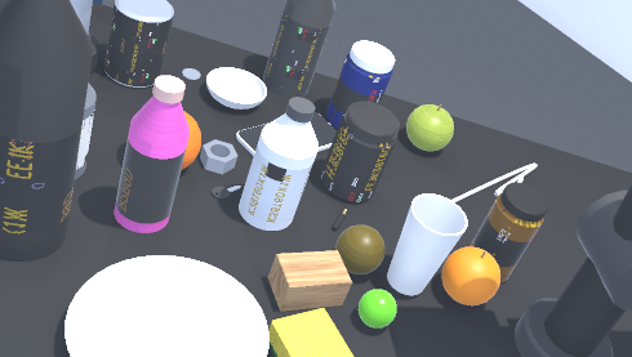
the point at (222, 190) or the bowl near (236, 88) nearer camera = point at (222, 190)
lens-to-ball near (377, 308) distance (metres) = 0.872
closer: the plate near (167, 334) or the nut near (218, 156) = plate
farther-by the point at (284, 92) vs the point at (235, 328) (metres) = 0.353
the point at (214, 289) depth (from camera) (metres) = 0.861
